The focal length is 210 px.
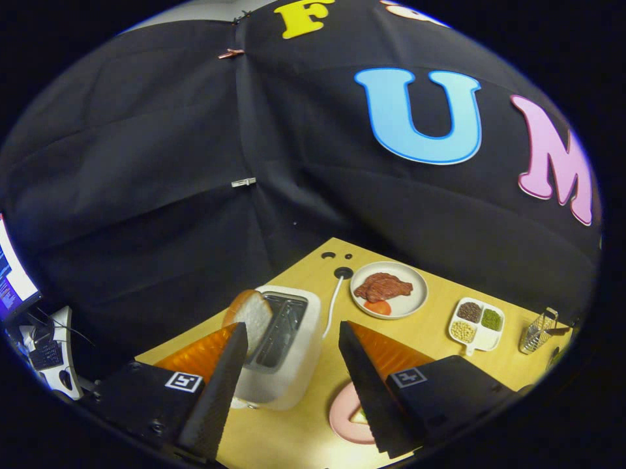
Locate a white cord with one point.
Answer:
(332,303)

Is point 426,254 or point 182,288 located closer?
point 426,254

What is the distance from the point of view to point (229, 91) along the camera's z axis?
2.028 ft

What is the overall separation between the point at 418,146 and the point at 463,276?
1.387 feet

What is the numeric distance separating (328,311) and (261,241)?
55.6 centimetres

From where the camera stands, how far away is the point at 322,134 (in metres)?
0.598

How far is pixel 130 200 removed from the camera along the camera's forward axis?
0.469 metres

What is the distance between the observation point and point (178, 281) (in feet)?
2.174

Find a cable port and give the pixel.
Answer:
(343, 272)

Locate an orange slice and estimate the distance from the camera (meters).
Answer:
(378,307), 0.445 meters

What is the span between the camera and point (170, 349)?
33.2 centimetres

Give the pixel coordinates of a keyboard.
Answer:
(44, 355)

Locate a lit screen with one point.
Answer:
[4,270]

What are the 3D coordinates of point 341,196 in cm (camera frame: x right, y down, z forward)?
(9.4, -14.3, 68.6)

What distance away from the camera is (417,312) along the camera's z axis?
426 millimetres

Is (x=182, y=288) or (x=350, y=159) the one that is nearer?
(x=350, y=159)

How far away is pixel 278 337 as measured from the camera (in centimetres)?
24.0

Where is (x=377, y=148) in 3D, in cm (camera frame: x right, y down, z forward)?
(17.8, -26.4, 51.4)

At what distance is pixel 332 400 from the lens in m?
0.253

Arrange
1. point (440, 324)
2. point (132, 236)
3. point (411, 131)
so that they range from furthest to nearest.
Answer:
point (132, 236) → point (411, 131) → point (440, 324)

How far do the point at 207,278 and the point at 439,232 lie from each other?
2.709ft

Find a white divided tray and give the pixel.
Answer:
(476, 324)

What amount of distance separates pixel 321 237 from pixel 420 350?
597mm
